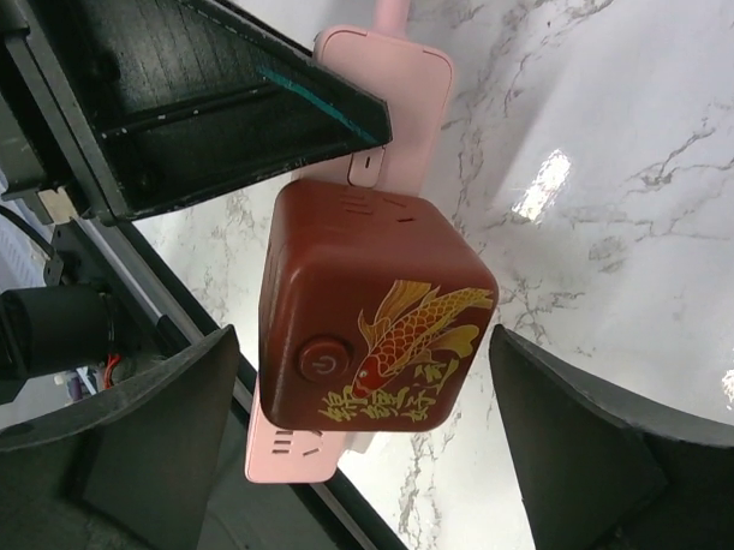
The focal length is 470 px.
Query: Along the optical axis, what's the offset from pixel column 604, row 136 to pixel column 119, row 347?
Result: 176 millimetres
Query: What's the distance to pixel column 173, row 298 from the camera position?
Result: 329 millimetres
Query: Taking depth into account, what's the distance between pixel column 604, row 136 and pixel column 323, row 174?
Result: 103 millimetres
